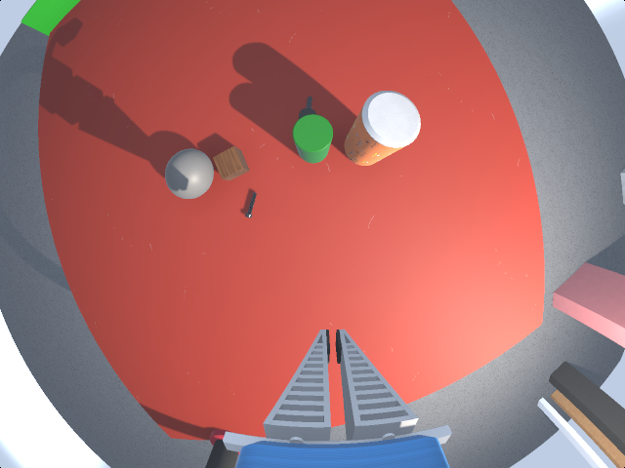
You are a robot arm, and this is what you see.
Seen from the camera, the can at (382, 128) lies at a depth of 179 mm.
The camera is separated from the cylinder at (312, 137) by 231 mm.
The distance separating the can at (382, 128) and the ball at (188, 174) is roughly 217 mm.
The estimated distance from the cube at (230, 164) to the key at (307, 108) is 127 mm.
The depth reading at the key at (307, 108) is 299 mm.
